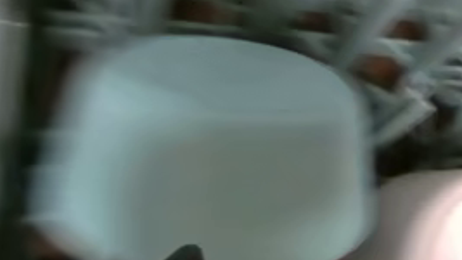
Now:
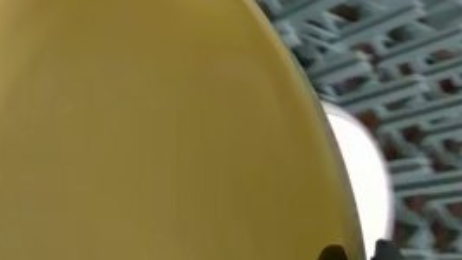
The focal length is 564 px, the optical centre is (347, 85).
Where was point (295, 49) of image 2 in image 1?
[434, 103]
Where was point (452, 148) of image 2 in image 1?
out of view
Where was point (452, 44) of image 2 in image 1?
out of view
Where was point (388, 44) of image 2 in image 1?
out of view
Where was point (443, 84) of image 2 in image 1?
out of view
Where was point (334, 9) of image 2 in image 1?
out of view
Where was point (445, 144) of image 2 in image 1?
out of view
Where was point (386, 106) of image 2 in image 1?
out of view
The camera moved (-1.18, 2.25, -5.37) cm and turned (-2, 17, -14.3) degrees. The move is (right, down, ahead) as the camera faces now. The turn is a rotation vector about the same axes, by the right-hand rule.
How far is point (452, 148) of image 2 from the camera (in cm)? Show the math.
Same point in image 1: out of view, so can't triangulate
Estimated depth ≈ 47.9 cm
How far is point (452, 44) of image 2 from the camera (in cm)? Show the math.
Same point in image 1: out of view, so can't triangulate
Estimated depth ≈ 49.9 cm
